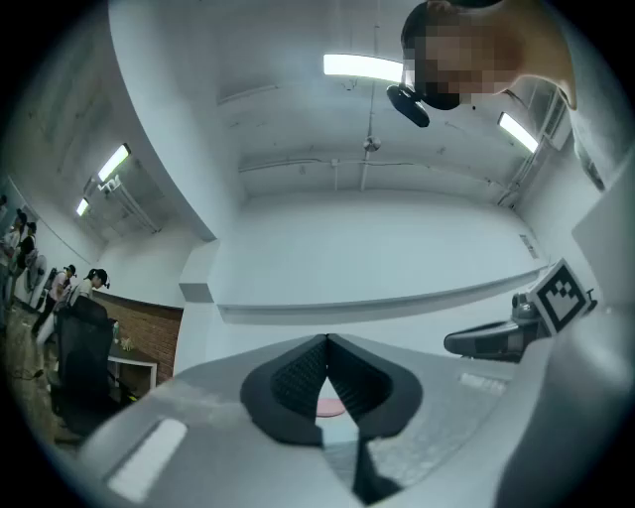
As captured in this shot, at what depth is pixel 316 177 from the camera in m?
1.861

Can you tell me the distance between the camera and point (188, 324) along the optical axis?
40.96 inches

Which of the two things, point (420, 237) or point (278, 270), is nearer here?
point (278, 270)

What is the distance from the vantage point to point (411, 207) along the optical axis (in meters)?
1.774

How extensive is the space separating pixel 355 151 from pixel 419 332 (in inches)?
87.05

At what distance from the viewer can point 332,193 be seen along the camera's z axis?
6.476 feet

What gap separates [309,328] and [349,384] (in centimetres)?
125.9

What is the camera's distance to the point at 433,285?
1181 mm

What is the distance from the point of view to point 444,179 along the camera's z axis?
1726mm

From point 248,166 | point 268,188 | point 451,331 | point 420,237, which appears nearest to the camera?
point 451,331

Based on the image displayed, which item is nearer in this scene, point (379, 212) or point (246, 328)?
point (246, 328)

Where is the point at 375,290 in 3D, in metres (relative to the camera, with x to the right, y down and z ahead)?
(0.457, 0.283, 1.203)

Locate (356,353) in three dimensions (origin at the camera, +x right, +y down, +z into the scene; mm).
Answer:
(21, 57, 77)

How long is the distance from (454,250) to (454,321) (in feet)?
2.602

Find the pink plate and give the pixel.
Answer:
(330, 408)

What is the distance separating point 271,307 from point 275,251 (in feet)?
1.805

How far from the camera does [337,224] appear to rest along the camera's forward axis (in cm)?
163.8

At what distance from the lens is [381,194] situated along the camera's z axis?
193.3cm
